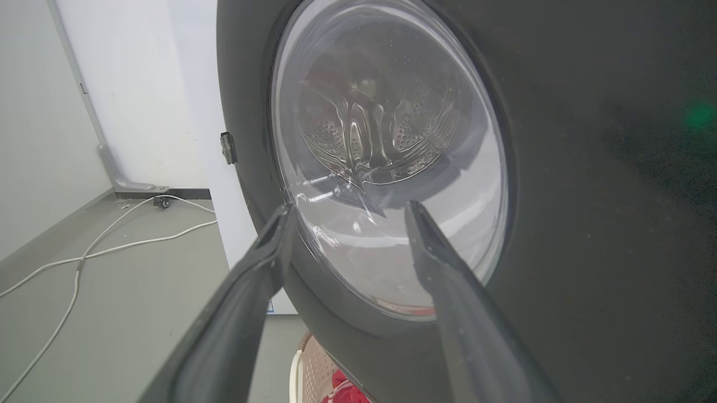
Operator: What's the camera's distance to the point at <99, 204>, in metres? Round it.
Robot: Depth: 1.04 metres.
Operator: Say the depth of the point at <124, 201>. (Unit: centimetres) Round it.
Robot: That's 113 centimetres.
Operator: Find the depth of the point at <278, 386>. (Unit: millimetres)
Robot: 527 millimetres, roughly.
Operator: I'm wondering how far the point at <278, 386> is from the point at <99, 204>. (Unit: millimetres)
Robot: About 1053 millimetres apart.
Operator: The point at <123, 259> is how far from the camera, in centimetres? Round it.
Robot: The point at <123, 259> sits about 84 centimetres away.
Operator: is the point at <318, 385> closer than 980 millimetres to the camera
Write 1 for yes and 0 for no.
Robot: 1
